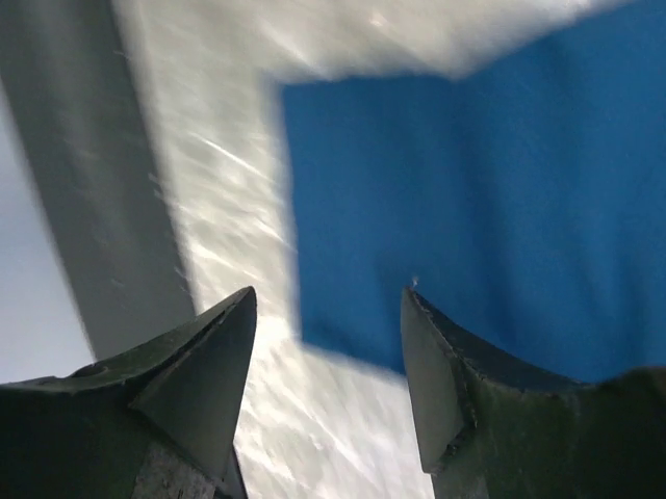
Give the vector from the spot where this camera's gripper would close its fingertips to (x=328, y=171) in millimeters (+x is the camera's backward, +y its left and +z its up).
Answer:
(-69, 2, 59)

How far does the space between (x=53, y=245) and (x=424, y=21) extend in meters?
0.304

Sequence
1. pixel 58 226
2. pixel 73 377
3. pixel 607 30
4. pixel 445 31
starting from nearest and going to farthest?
pixel 73 377 < pixel 607 30 < pixel 445 31 < pixel 58 226

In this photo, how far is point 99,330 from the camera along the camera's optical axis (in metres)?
0.323

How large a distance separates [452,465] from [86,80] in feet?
0.943

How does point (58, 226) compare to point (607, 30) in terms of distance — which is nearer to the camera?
point (607, 30)

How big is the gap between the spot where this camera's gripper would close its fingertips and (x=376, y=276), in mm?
80

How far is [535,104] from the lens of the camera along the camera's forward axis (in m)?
0.174

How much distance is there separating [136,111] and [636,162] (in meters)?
0.263

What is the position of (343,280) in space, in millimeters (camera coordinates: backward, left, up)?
(-234, -2, -19)

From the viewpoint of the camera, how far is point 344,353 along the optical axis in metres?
0.252

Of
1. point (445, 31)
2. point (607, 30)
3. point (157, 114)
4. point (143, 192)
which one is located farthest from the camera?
point (143, 192)

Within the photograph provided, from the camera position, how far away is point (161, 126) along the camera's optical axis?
0.807 ft

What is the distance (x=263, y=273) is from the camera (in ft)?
0.838

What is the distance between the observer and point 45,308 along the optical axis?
33.9cm

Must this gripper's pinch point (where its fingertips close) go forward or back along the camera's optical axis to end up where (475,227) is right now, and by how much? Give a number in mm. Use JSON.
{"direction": "forward", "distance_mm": 50}

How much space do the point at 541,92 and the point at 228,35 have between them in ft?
0.515

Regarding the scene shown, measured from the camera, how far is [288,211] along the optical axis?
0.771ft

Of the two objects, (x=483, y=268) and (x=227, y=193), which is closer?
(x=483, y=268)

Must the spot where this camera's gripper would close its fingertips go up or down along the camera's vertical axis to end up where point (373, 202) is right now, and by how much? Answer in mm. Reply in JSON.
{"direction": "up", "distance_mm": 42}

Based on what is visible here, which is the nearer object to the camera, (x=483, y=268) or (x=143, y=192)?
(x=483, y=268)

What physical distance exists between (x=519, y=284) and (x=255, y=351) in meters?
0.175

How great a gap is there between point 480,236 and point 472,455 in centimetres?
14.5

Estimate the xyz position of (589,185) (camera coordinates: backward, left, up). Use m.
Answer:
(-0.173, -0.106, 0.026)

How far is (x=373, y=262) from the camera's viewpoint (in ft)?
0.734

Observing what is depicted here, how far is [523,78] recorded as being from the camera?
0.173m

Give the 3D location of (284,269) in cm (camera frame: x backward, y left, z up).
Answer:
(-24.9, 3.4, -1.4)
